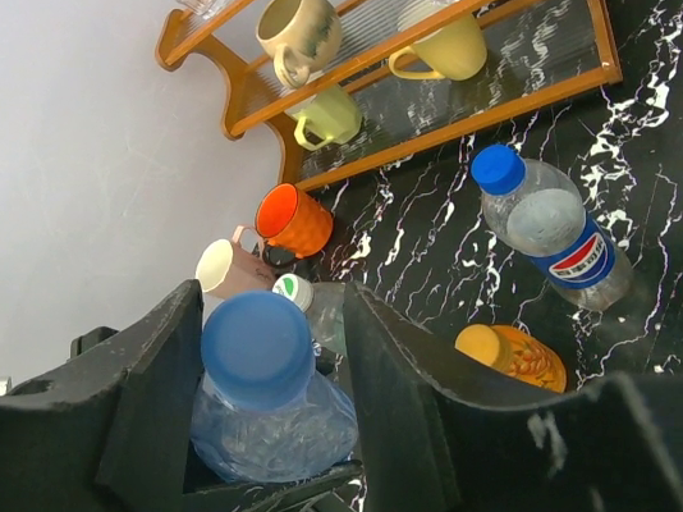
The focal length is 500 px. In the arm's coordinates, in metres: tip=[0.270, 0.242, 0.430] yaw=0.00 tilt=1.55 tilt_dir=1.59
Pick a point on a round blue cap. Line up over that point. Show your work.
Round blue cap: at (256, 337)
Going straight down, the gripper lands at: (284, 297)
Error right in the image ≈ -0.009 m
Error up in the image ≈ -0.011 m
Image right, in the arm's axes = (cos(yaw), sin(yaw)) = (cos(0.00), sin(0.00)) = (1.000, 0.000)
Image up, in the arm's axes = (-sin(yaw), cos(yaw)) = (0.000, 1.000)
Move = error right * image right + error up * image up = -0.009 * (1.000, 0.000) + (-0.011) * (0.000, 1.000) = (-0.009, -0.011) m
New position = tip + move = (0.270, 0.242) + (-0.009, -0.011) = (0.261, 0.231) m
Length of the move = sqrt((-0.009)^2 + (-0.011)^2) = 0.014 m
Lined up already (within 0.02 m)? 0.014 < 0.02, so yes
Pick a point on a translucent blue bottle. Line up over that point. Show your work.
Translucent blue bottle: at (256, 432)
Going straight down, the gripper lands at: (284, 297)
Error right in the image ≈ -0.055 m
Error up in the image ≈ -0.020 m
Image right, in the arm's axes = (cos(yaw), sin(yaw)) = (cos(0.00), sin(0.00)) = (1.000, 0.000)
Image up, in the arm's axes = (-sin(yaw), cos(yaw)) = (0.000, 1.000)
Move = error right * image right + error up * image up = -0.055 * (1.000, 0.000) + (-0.020) * (0.000, 1.000) = (-0.055, -0.020) m
New position = tip + move = (0.270, 0.242) + (-0.055, -0.020) = (0.215, 0.222) m
Length of the move = sqrt((-0.055)^2 + (-0.020)^2) = 0.059 m
Lined up already (within 0.02 m)? 0.059 >= 0.02, so no
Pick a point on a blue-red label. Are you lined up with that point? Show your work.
Blue-red label: at (583, 265)
Going straight down, the gripper lands at: (284, 297)
Error right in the image ≈ 0.037 m
Error up in the image ≈ 0.137 m
Image right, in the arm's axes = (cos(yaw), sin(yaw)) = (cos(0.00), sin(0.00)) = (1.000, 0.000)
Image up, in the arm's axes = (-sin(yaw), cos(yaw)) = (0.000, 1.000)
Move = error right * image right + error up * image up = 0.037 * (1.000, 0.000) + 0.137 * (0.000, 1.000) = (0.037, 0.137) m
New position = tip + move = (0.270, 0.242) + (0.037, 0.137) = (0.307, 0.379) m
Length of the move = sqrt(0.037^2 + 0.137^2) = 0.142 m
Lined up (within 0.02 m)? 0.142 >= 0.02, so no
